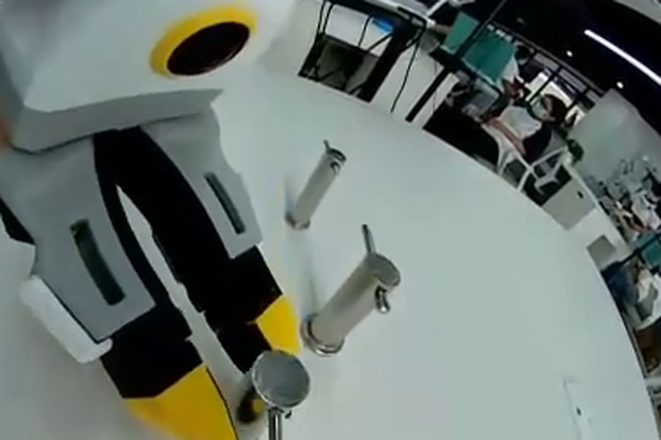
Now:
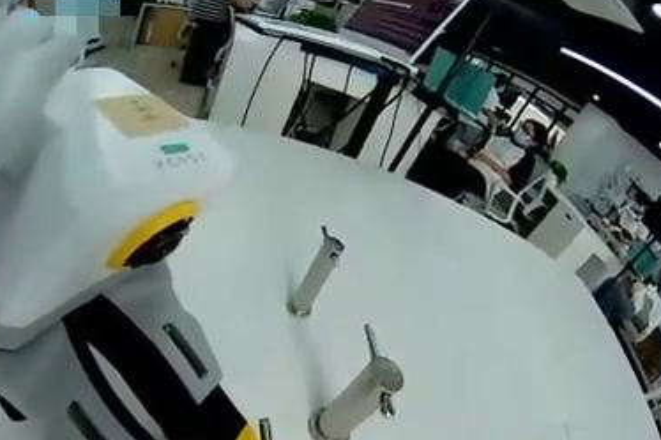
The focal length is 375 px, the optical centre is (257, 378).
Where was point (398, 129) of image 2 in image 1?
[412, 82]
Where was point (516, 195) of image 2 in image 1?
[529, 166]
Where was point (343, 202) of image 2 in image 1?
[351, 133]
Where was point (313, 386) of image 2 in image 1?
[307, 293]
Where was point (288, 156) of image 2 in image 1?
[301, 90]
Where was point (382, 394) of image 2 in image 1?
[378, 290]
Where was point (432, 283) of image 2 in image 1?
[436, 219]
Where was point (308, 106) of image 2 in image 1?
[322, 59]
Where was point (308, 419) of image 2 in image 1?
[301, 324]
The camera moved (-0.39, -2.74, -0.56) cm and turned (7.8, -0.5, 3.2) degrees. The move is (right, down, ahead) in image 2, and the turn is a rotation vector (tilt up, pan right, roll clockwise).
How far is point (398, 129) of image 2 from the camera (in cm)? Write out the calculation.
Match in image 1: (412, 82)
Lens distortion: too large to triangulate
Estimated depth ≈ 155.1 cm
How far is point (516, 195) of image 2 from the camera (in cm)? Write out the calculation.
Match in image 1: (529, 166)
Lens distortion: too large to triangulate
Estimated depth ≈ 175.3 cm
